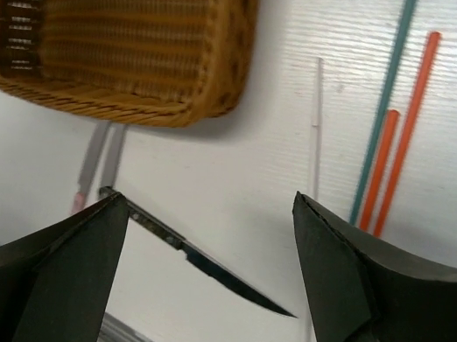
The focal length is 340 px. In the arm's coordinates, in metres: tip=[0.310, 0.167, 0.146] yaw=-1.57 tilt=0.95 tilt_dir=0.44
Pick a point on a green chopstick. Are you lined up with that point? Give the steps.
Green chopstick: at (390, 80)
Spot straight below the gripper: (304, 176)
Offset right in the image ≈ 0.059 m
Offset up in the image ≈ 0.068 m
Image right, in the arm's axes = (cos(yaw), sin(yaw)) = (cos(-1.57), sin(-1.57)) = (0.001, -1.000)
Image up, in the arm's axes = (-sin(yaw), cos(yaw)) = (1.000, 0.001)
Move = offset right × image right + offset up × image up = 0.059 × (0.001, -1.000) + 0.068 × (1.000, 0.001) = (0.068, -0.059) m
Target = tip + move = (0.310, 0.167) + (0.068, -0.059) = (0.378, 0.108) m
Length of the move = √(0.068² + (-0.059)²) = 0.090 m
Lined up (within 0.02 m)? 0.090 ≥ 0.02, so no
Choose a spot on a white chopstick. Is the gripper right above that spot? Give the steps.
White chopstick: at (316, 150)
Spot straight below the gripper: (304, 176)
Offset right in the image ≈ 0.009 m
Offset up in the image ≈ 0.021 m
Image right, in the arm's axes = (cos(yaw), sin(yaw)) = (cos(-1.57), sin(-1.57)) = (0.001, -1.000)
Image up, in the arm's axes = (-sin(yaw), cos(yaw)) = (1.000, 0.001)
Move = offset right × image right + offset up × image up = 0.009 × (0.001, -1.000) + 0.021 × (1.000, 0.001) = (0.021, -0.009) m
Target = tip + move = (0.310, 0.167) + (0.021, -0.009) = (0.331, 0.158) m
Length of the move = √(0.021² + (-0.009)²) = 0.023 m
Lined up (within 0.02 m)? 0.023 ≥ 0.02, so no
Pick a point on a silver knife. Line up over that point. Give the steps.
Silver knife: at (207, 268)
Spot straight below the gripper: (304, 176)
Offset right in the image ≈ -0.090 m
Offset up in the image ≈ -0.091 m
Image right, in the arm's axes = (cos(yaw), sin(yaw)) = (cos(-1.57), sin(-1.57)) = (0.001, -1.000)
Image up, in the arm's axes = (-sin(yaw), cos(yaw)) = (1.000, 0.001)
Move = offset right × image right + offset up × image up = -0.090 × (0.001, -1.000) + (-0.091) × (1.000, 0.001) = (-0.091, 0.090) m
Target = tip + move = (0.310, 0.167) + (-0.091, 0.090) = (0.219, 0.257) m
Length of the move = √((-0.091)² + 0.090²) = 0.128 m
Lined up to begin with (within 0.02 m)? 0.128 ≥ 0.02, so no
